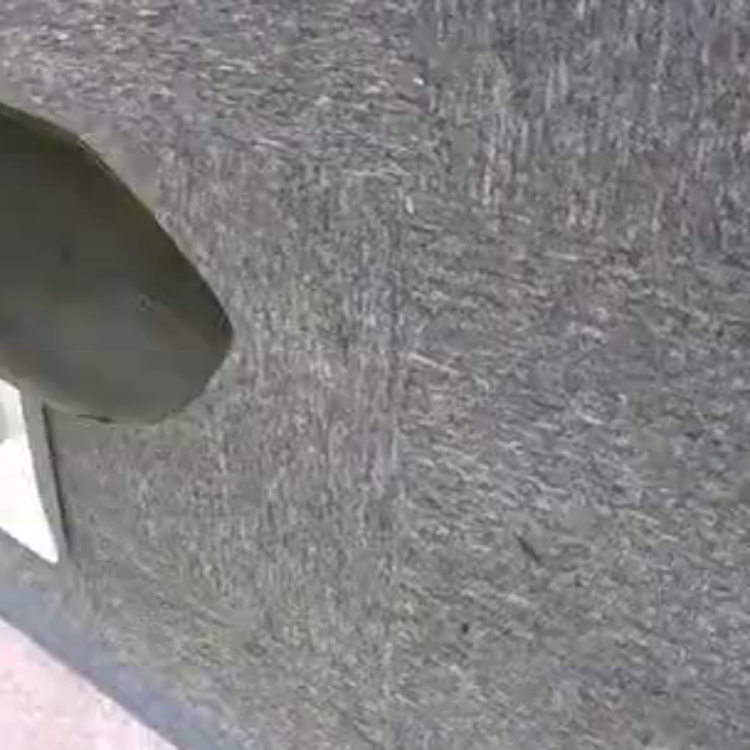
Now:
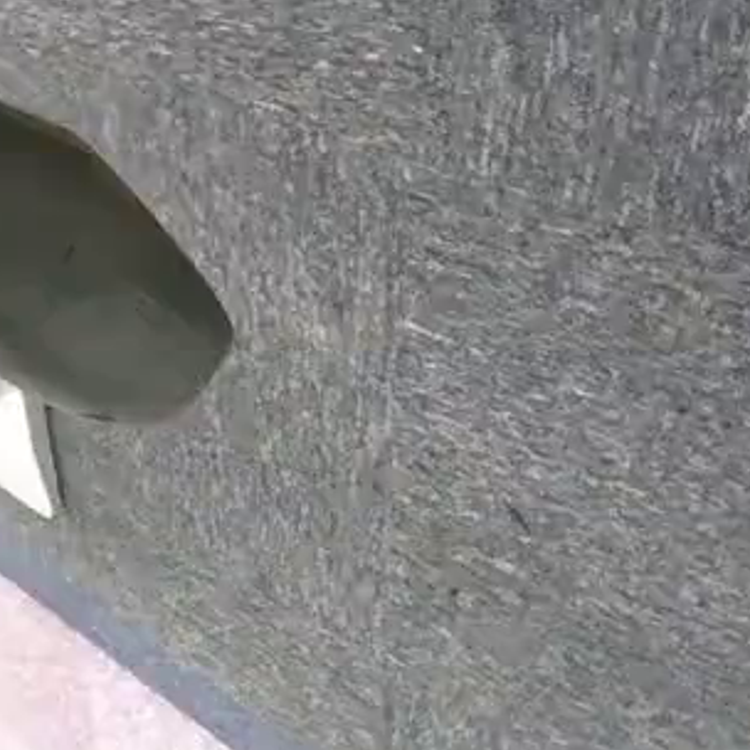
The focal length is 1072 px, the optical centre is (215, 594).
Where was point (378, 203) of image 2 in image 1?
[381, 236]
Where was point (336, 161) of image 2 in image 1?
[339, 195]
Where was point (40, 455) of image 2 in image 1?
[46, 499]
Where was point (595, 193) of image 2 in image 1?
[600, 218]
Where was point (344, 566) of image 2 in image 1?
[352, 604]
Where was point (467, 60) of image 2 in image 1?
[468, 90]
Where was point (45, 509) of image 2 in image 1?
[51, 554]
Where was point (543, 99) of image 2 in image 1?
[545, 126]
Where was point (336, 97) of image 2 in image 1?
[338, 131]
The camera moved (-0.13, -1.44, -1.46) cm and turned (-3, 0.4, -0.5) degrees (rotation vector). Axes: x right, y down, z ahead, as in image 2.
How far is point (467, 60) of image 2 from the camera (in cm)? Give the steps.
Same point in image 1: (468, 90)
Lens distortion: small
Without the rotation = (468, 90) rotated by (3, -0.4, 0.5) degrees = (471, 23)
Disparity in y = 23 − 60 = -37 px
Pixels from centre = 23 − 594 = -571 px
Depth = (focal length × move down − pixels from centre × move ahead) / disparity = (1072 × (-1.44) − (-571) × (-1.46)) / (-37) = (-1543.68 − 833.66) / (-37) = -2377.34 / (-37) = 64.3 cm
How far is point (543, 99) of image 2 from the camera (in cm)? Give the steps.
Same point in image 1: (545, 126)
Lens distortion: small
Without the rotation = (545, 126) rotated by (3, -0.4, 0.5) degrees = (549, 62)
Disparity in y = 62 − 99 = -37 px
Pixels from centre = 62 − 594 = -532 px
Depth = (focal length × move down − pixels from centre × move ahead) / disparity = (1072 × (-1.44) − (-532) × (-1.46)) / (-37) = (-1543.68 − 776.72) / (-37) = -2320.4 / (-37) = 62.7 cm
